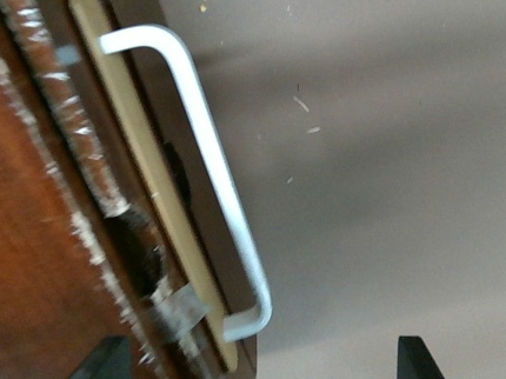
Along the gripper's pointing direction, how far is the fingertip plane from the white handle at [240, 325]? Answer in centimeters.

Something like 7.6 cm.

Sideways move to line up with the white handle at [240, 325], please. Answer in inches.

Around 0.7 in to the left.

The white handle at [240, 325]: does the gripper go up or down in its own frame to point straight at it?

The gripper should go down.

